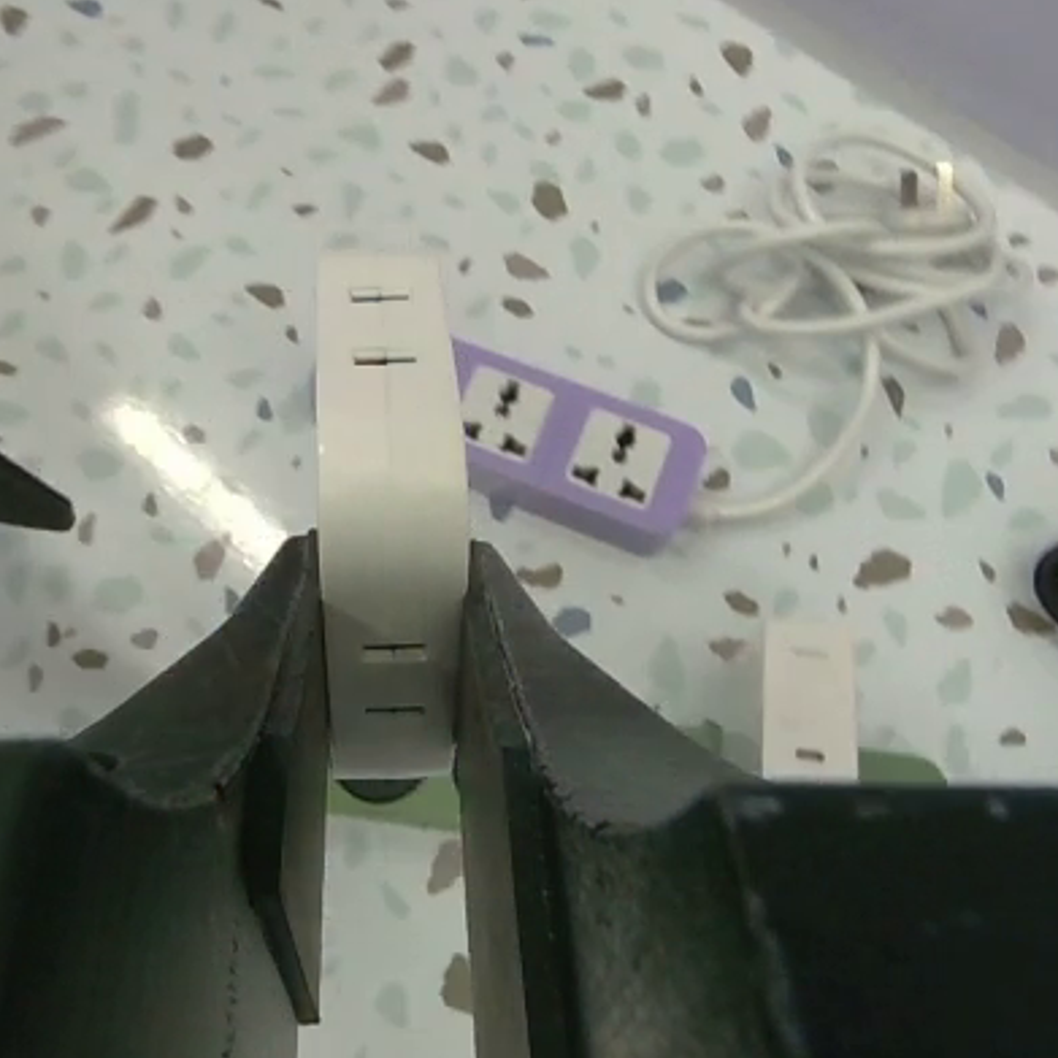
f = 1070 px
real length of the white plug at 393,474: 6.9 cm
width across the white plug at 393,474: 1.7 cm
